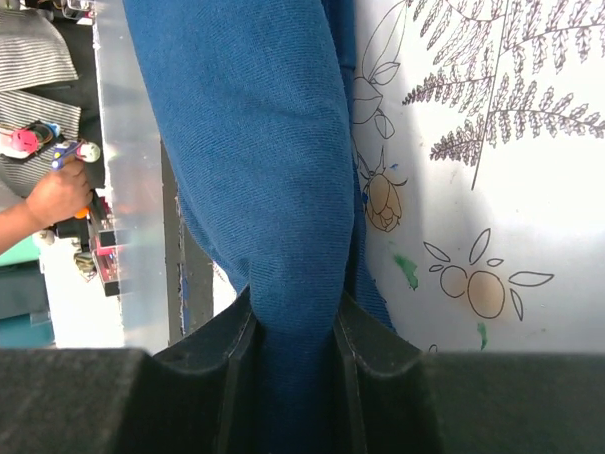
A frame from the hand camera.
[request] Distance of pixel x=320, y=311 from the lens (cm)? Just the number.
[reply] 10.3
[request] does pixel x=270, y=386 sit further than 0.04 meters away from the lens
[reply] Yes.
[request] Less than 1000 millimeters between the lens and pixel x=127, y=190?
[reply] Yes.
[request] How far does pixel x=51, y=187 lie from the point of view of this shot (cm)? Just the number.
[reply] 80.0
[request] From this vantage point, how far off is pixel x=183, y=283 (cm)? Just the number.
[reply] 35.5
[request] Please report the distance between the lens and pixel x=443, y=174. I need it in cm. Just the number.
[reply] 11.0
